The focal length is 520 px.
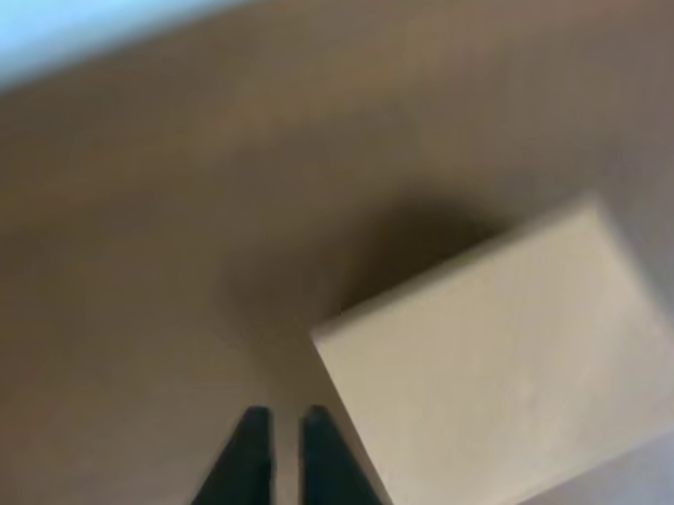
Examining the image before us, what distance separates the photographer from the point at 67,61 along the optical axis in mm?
489

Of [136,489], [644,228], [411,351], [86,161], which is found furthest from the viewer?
[86,161]

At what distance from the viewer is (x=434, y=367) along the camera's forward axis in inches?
13.09

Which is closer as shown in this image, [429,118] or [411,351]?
[411,351]

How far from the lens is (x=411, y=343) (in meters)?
0.34

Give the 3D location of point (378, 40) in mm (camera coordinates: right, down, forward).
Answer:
(38, -201, 492)

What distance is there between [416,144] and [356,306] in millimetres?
156

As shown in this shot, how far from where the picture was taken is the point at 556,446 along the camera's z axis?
0.32 m

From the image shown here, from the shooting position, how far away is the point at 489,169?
1.527ft

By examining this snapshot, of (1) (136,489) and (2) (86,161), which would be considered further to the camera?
(2) (86,161)

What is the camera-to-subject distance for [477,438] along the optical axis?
323mm

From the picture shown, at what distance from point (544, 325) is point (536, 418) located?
0.185ft

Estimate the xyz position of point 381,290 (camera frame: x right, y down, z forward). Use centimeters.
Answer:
(3.7, 3.3, 44.9)

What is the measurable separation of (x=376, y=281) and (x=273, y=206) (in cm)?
11.4

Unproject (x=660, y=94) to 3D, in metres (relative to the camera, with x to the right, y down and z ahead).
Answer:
(0.282, -0.138, 0.473)

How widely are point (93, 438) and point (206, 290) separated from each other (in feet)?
0.53

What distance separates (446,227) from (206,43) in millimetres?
293

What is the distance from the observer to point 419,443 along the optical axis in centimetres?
32.4

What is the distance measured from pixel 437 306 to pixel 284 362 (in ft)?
0.52

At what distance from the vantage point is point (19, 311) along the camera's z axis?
1.494 feet

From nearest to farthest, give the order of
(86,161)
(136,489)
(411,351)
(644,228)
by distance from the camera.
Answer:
(411,351), (136,489), (644,228), (86,161)

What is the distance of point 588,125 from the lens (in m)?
0.47
